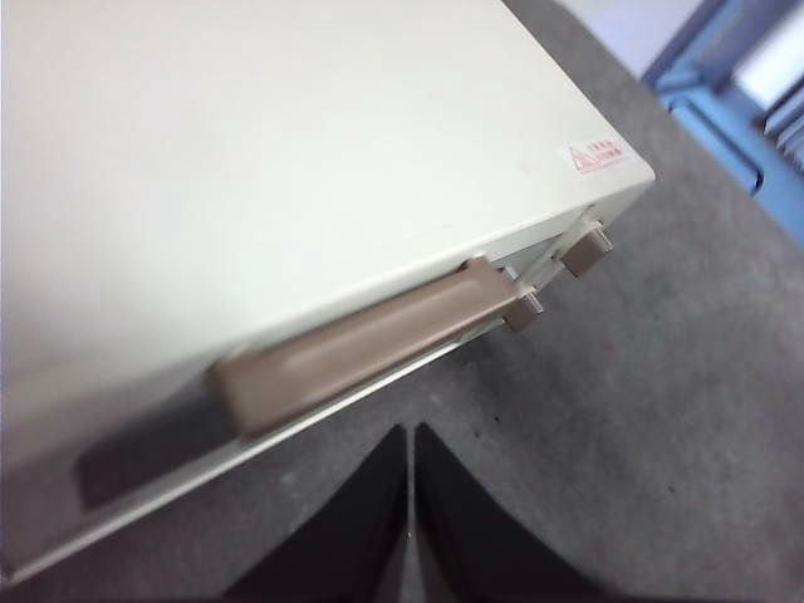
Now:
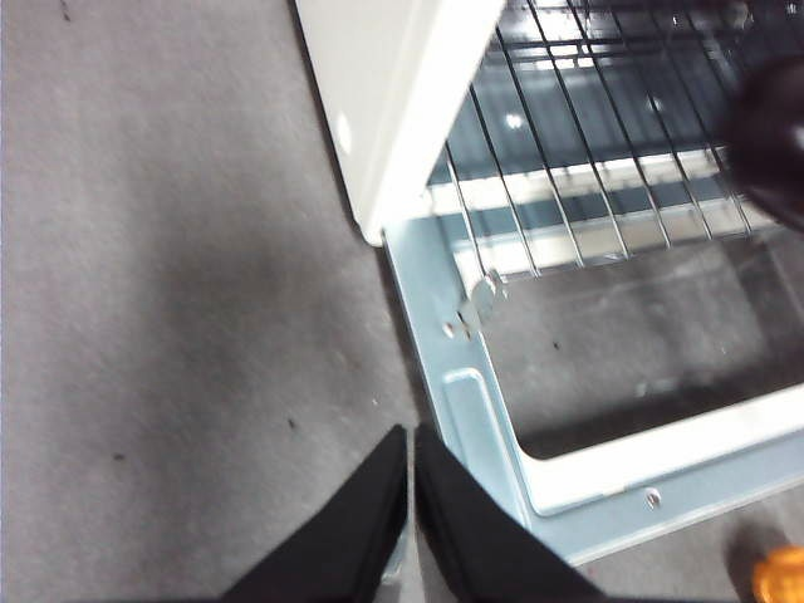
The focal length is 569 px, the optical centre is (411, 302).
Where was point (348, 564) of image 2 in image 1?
on the gripper
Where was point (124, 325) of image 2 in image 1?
out of view
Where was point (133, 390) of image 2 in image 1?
out of view
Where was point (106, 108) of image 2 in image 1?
out of view
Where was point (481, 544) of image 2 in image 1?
on the gripper
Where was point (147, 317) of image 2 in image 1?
out of view
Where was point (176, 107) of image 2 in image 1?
out of view
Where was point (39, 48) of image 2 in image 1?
out of view
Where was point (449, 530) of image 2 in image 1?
on the gripper
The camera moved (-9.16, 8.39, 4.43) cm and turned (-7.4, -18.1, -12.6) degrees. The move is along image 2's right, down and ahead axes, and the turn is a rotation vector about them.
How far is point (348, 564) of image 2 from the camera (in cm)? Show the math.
In image 1: it moves with the camera, so can't triangulate
Estimated depth ≈ 7.1 cm
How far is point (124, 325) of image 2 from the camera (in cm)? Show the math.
In image 1: out of view, so can't triangulate
Estimated depth ≈ 27.0 cm
